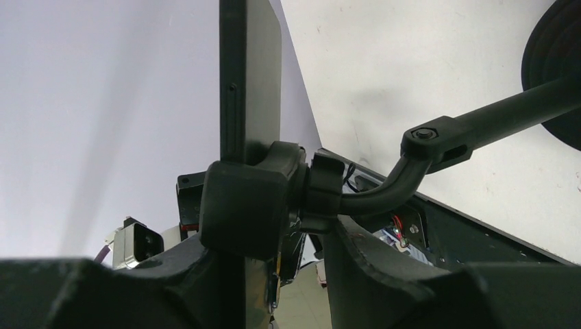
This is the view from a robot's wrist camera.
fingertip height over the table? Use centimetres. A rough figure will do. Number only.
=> 21
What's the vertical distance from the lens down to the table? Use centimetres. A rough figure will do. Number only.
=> 22
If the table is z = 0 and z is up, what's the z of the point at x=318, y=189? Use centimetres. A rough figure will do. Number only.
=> 20
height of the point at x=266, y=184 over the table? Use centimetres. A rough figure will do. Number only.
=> 22
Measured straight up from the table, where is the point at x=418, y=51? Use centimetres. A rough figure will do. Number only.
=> 0
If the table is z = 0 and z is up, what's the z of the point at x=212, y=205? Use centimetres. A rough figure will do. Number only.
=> 23
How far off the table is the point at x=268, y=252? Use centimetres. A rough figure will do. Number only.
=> 22
